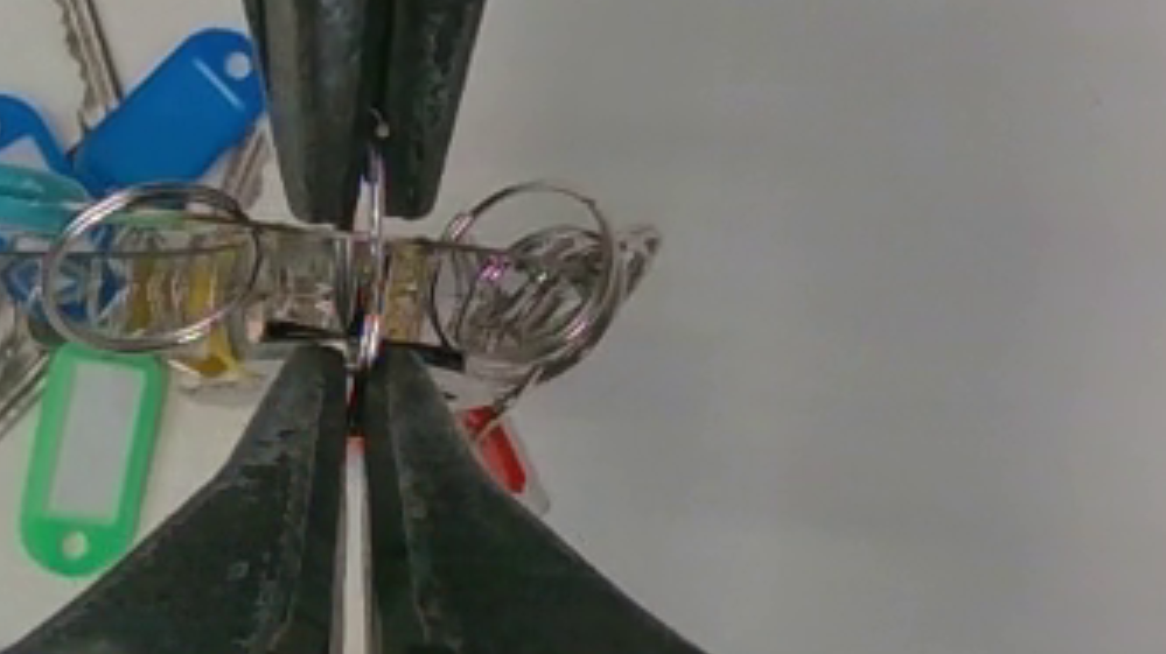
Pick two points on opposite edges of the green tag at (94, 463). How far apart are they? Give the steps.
Actual size ≈ 2.3 cm
Endpoints: (31, 451), (144, 473)
Size in pixels = √((144 - 31)² + (473 - 451)²) = 115 px
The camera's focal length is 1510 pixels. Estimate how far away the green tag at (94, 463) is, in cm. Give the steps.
Distance = focal length × actual size / size in pixels = 1510 × 2.3 / 115 = 30.2 cm
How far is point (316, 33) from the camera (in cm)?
13.5
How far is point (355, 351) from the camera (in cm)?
14.6
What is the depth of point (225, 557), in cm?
9.1
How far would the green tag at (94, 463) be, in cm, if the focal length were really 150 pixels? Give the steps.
Distance = focal length × actual size / size in pixels = 150 × 2.3 / 115 = 3.0 cm
